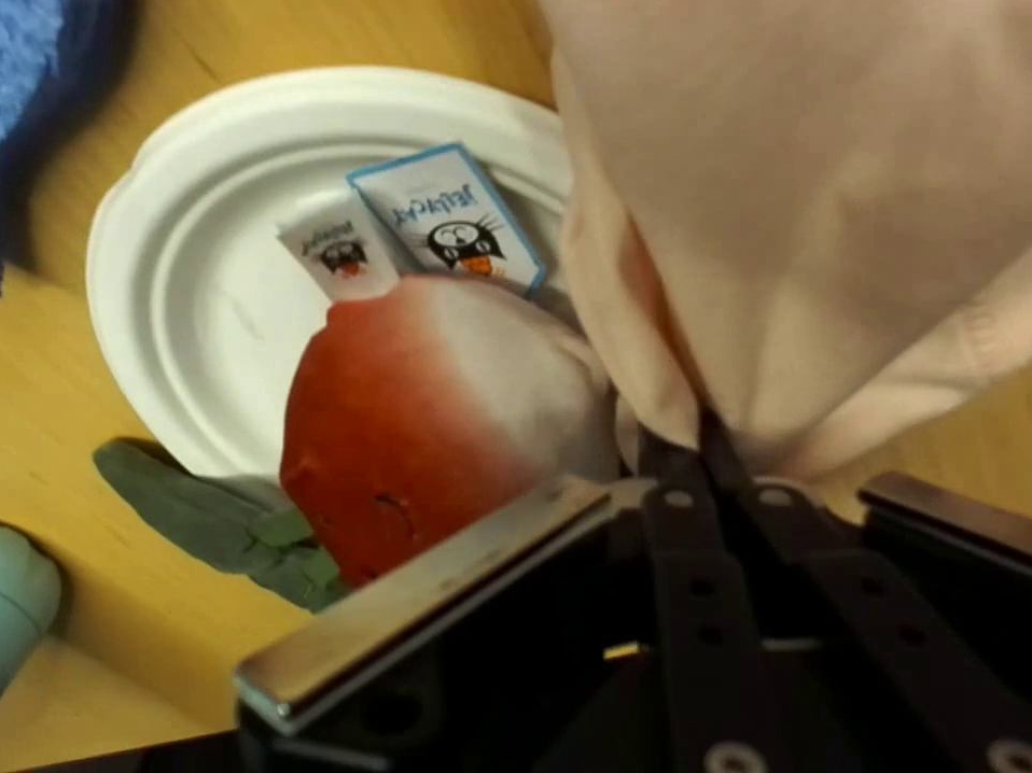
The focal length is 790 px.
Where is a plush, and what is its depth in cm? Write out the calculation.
Location: (422, 418)
Endpoints: (280, 472), (586, 345)
Span in pixels = √((586 - 280)² + (472 - 345)²) = 331 px
Physical span ≈ 6.9 cm
Depth = focal length · physical span / span in pixels = 790 · 6.9 / 331 = 16.5 cm
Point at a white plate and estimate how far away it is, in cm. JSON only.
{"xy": [175, 268], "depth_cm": 19.3}
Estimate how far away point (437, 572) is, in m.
0.108
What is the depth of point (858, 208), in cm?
13.9
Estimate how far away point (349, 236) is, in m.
0.177
